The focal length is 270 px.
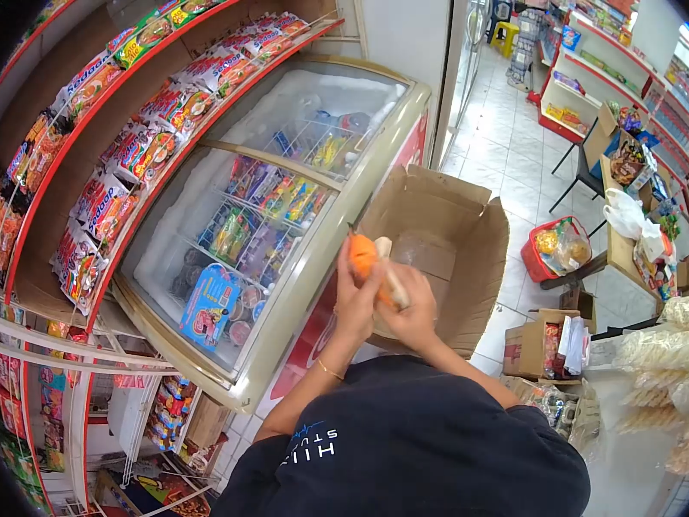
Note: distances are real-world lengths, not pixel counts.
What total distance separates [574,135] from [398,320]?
261.7 cm

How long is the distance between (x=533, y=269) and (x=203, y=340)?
1.491 meters

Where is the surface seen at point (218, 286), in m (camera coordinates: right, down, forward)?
(-0.303, 0.065, 0.579)

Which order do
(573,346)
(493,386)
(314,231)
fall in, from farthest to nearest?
(573,346)
(314,231)
(493,386)

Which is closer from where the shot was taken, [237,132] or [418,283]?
[418,283]

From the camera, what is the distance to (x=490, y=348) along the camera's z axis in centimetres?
115.6

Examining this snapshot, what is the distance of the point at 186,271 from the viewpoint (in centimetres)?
85.7

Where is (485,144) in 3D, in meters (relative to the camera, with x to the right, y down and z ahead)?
(1.052, -0.873, 1.649)

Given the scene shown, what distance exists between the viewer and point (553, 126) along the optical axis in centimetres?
159.1

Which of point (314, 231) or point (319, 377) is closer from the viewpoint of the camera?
point (319, 377)

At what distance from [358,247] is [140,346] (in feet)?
3.108

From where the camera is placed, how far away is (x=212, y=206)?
0.910 meters

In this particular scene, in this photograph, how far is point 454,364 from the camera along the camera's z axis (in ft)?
1.141

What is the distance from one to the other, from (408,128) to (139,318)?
100.2cm

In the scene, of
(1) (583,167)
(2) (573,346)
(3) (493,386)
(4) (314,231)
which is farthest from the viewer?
(1) (583,167)

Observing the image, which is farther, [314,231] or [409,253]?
[409,253]

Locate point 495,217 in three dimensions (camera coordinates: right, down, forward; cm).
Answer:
(37.2, -10.4, 57.1)

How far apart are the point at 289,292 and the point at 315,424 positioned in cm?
34.9

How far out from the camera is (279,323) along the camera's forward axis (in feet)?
1.771

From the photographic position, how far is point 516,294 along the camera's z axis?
1.250m

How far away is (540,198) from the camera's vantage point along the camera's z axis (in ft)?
4.599

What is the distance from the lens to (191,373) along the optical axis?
52.1cm

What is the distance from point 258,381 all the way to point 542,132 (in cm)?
264.6
